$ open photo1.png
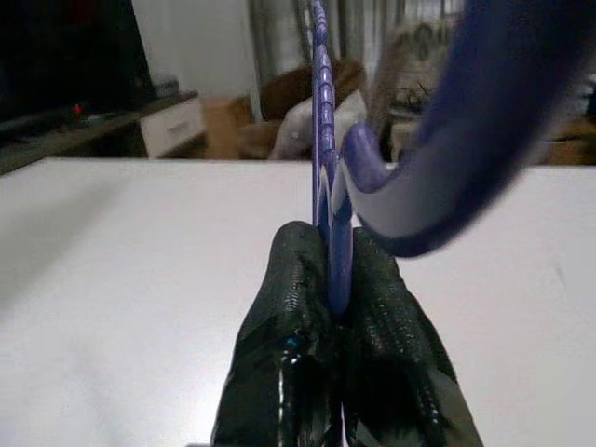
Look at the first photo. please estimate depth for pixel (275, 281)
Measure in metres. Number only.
0.069
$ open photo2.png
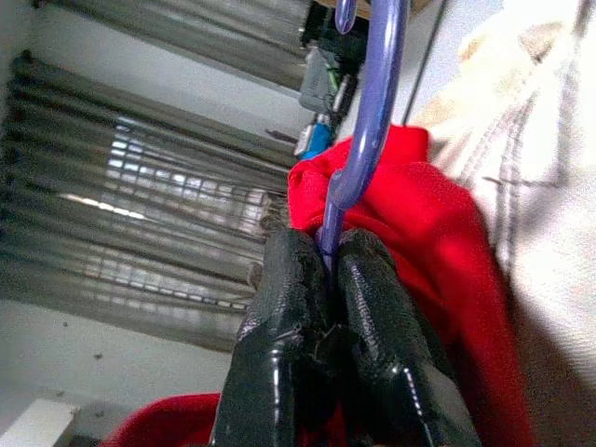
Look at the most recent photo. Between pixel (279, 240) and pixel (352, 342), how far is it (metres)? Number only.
0.028
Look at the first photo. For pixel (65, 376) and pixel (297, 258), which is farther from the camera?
pixel (65, 376)
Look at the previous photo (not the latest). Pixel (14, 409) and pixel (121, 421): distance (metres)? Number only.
0.090
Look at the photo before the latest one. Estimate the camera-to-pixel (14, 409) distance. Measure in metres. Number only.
0.276
